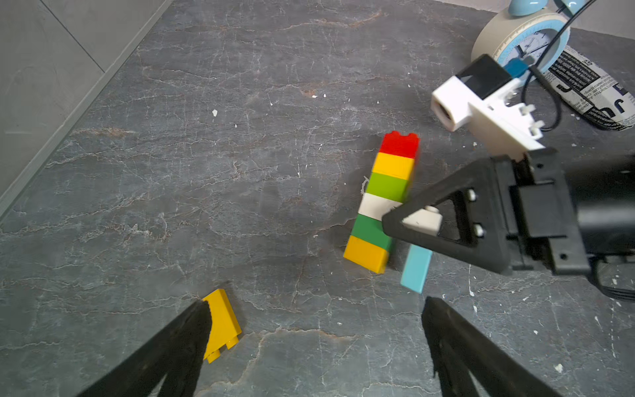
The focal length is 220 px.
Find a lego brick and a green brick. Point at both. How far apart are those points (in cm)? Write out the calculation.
Lego brick: at (362, 252), depth ≈ 19.5 cm
Green brick: at (367, 229), depth ≈ 20.0 cm
Gap across the image ≈ 1.9 cm
Depth gap = 20.0 - 19.5 = 0.5 cm
Straight-line distance = sqrt(gap across the image^2 + depth gap^2) = sqrt(1.9^2 + 0.5^2) = 2.0 cm
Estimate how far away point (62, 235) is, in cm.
21.6
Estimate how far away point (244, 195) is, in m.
0.24
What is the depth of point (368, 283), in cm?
21.2
